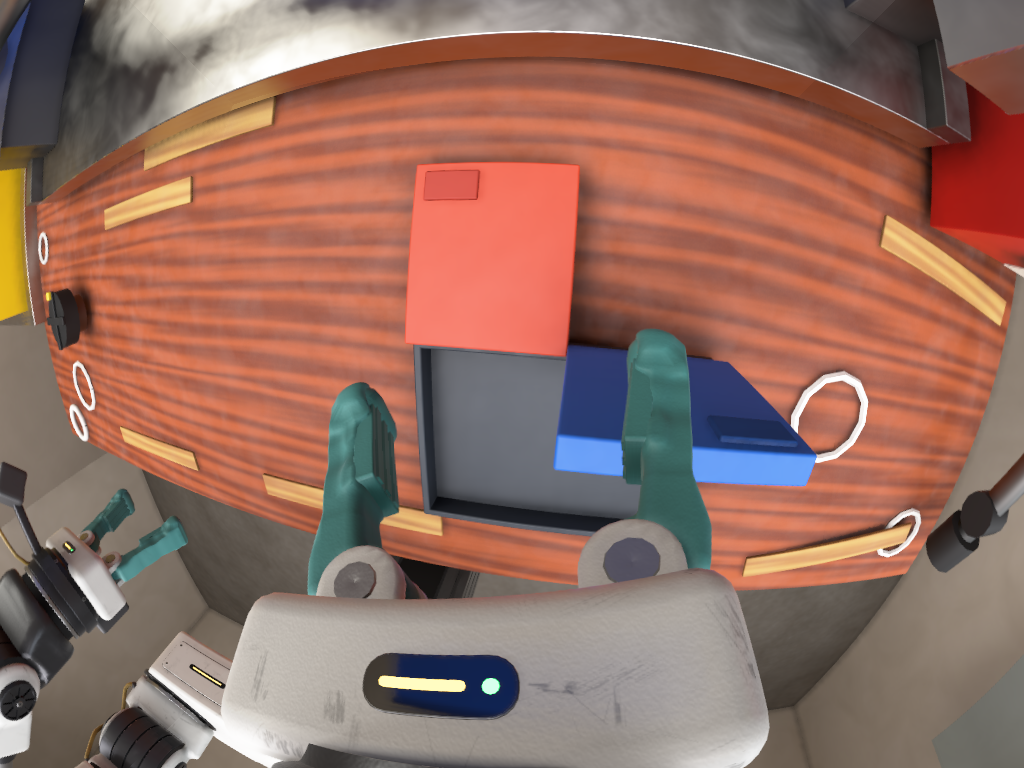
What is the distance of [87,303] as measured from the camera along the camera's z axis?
0.490 meters

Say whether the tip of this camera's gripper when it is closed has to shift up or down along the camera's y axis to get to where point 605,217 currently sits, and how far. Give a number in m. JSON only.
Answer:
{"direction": "up", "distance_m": 0.146}

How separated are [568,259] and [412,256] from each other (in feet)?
0.431

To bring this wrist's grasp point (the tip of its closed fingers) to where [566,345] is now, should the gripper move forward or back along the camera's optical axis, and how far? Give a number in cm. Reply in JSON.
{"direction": "forward", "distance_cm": 20.6}

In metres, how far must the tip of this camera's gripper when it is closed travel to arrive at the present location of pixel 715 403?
0.166

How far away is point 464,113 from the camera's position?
1.048ft

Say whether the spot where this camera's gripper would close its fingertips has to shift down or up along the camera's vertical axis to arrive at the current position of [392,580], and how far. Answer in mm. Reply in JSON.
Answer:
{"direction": "down", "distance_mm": 35}

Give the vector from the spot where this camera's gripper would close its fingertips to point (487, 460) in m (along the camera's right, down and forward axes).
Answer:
(-0.023, 0.081, 0.309)

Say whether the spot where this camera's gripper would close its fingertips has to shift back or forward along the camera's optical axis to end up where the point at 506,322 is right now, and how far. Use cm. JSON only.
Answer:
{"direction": "forward", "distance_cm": 21.0}

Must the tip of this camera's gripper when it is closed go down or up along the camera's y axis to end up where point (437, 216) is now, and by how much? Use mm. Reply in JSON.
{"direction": "up", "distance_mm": 141}

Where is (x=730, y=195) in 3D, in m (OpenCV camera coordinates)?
(0.196, -0.169, 0.308)

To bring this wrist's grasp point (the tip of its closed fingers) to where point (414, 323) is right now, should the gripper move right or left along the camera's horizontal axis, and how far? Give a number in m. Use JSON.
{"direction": "left", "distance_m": 0.081}

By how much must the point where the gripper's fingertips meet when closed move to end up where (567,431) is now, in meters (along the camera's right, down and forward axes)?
(0.029, 0.022, 0.070)

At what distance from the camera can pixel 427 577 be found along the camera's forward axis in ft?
2.685

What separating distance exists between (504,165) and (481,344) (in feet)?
0.499

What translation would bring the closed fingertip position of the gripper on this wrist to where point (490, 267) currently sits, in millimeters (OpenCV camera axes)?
(-15, -95, 203)

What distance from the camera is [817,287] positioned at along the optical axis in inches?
12.54

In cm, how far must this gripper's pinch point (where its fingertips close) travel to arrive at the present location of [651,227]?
28.0

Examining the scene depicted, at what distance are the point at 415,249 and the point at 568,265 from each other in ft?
0.425

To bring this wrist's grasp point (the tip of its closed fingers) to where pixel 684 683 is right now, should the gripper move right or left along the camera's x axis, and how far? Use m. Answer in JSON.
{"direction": "right", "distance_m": 0.020}
